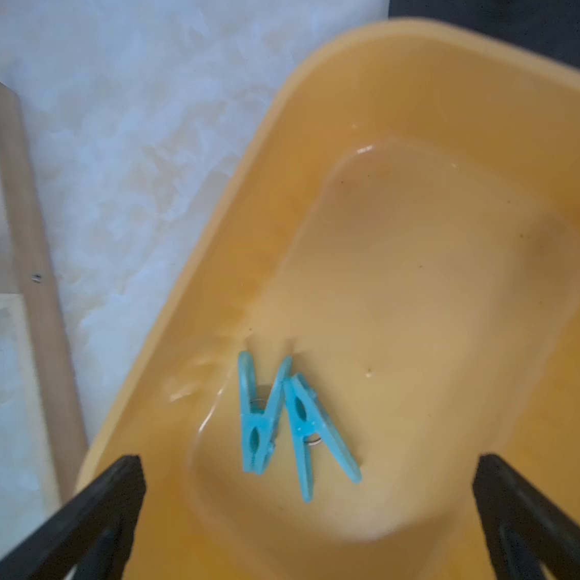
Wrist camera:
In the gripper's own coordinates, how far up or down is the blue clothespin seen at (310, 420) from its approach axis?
4.4 centimetres down
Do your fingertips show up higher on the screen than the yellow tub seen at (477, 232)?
no
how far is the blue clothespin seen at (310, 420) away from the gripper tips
7.7 centimetres
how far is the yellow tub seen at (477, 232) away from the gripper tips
13.9 centimetres
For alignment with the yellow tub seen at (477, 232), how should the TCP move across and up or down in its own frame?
8.5 centimetres right, 3.3 centimetres up
